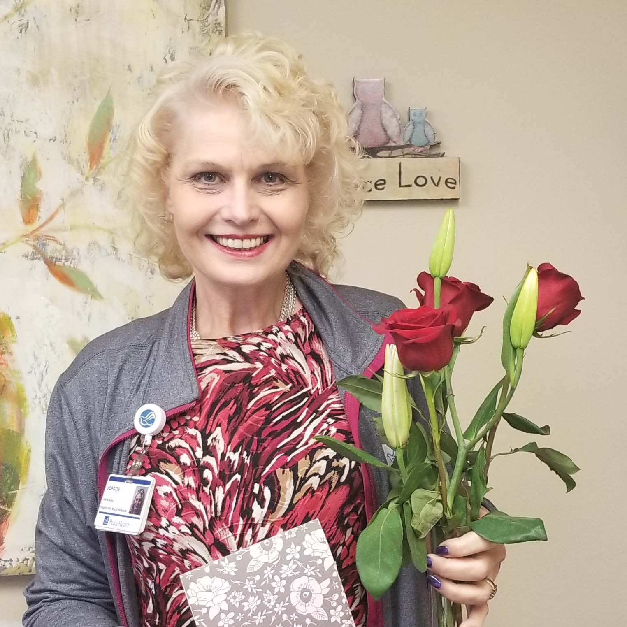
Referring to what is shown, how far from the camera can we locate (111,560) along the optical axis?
103cm

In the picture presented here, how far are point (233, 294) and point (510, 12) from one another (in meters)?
1.08

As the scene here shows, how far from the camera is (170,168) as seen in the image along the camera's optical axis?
108cm

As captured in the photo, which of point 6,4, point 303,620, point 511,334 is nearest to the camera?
point 511,334

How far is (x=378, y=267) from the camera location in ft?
5.65

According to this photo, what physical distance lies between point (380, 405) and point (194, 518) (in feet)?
1.19

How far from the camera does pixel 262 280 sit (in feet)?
3.30

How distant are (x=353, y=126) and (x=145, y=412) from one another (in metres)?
0.92

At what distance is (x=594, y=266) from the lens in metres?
1.71

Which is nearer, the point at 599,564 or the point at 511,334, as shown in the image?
the point at 511,334

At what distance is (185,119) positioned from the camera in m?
1.03

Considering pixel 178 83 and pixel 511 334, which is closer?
pixel 511 334

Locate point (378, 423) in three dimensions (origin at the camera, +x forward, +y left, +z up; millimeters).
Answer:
(775, -72, -121)

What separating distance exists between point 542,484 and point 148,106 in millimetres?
1262

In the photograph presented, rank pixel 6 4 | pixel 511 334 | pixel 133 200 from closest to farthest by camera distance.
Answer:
pixel 511 334 → pixel 133 200 → pixel 6 4

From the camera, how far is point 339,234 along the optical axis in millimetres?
1647

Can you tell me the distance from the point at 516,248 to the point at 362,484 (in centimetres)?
91

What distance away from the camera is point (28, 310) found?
164 centimetres

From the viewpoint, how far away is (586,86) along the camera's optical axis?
1.69 metres

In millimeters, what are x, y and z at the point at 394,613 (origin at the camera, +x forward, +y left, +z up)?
(1035, -119, -442)

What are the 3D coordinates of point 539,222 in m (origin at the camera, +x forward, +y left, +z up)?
(1.70, -0.55, 0.22)

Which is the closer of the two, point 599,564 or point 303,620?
point 303,620

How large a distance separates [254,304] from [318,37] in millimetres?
869
